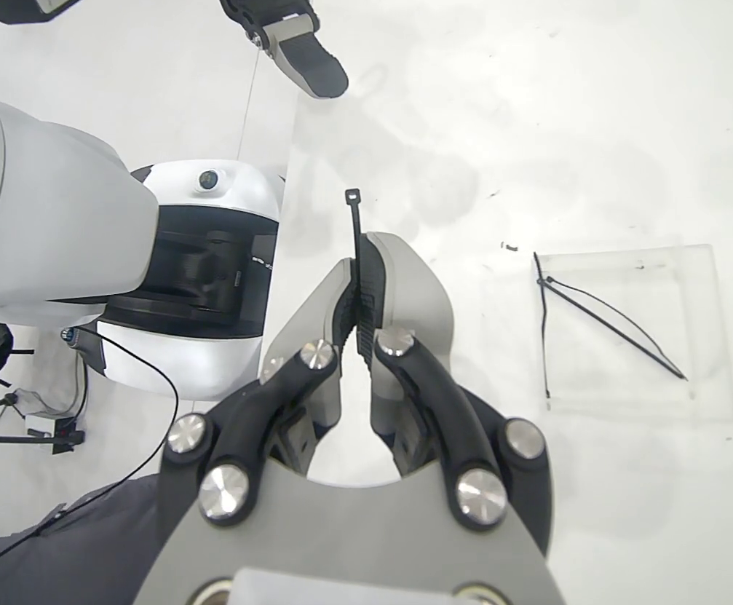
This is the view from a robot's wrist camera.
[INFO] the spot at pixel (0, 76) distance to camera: 172.5 centimeters.
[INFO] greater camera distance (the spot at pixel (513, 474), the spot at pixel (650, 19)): The spot at pixel (650, 19).
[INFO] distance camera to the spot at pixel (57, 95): 151.3 centimeters.
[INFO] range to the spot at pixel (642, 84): 23.2 centimeters.
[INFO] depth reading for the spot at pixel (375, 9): 30.9 centimeters.
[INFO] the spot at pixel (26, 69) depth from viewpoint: 163.4 centimeters.
